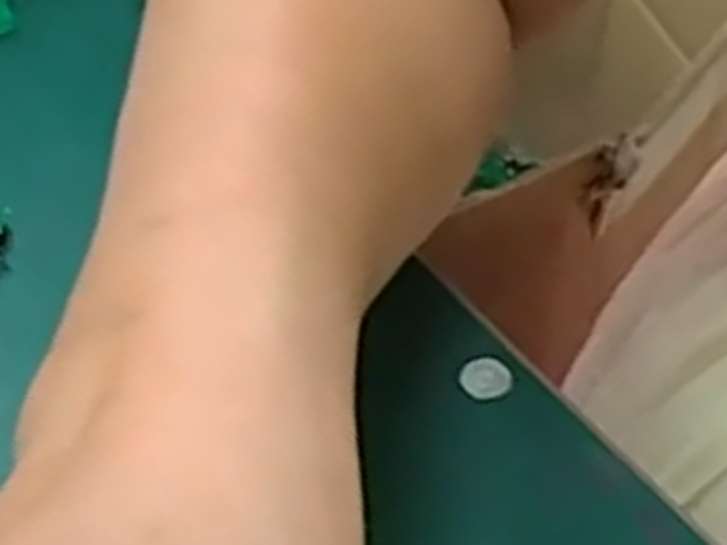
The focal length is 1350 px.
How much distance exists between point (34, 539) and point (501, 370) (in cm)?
15.4

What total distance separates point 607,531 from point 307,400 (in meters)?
0.111

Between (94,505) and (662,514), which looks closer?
(94,505)

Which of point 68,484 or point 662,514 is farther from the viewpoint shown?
point 662,514

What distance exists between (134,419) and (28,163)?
0.177 m

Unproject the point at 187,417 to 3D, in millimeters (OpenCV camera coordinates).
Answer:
(-21, 17, 156)

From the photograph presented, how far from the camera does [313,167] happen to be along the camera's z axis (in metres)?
0.198

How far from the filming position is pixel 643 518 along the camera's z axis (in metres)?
0.258

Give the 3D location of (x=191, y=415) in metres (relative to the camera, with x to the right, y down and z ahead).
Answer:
(-0.020, 0.017, 0.156)

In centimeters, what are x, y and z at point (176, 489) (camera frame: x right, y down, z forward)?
(-2.0, 2.4, 14.7)

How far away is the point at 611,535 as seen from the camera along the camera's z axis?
0.255 metres

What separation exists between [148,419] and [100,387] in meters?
0.013

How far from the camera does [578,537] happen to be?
0.255 meters

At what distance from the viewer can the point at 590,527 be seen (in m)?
0.256

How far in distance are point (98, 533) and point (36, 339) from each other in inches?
6.12

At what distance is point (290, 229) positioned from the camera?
0.182 meters

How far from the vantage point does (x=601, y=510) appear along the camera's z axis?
0.849 ft

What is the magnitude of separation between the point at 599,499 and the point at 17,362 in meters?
0.123

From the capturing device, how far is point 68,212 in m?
0.310

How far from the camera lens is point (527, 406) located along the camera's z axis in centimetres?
27.7
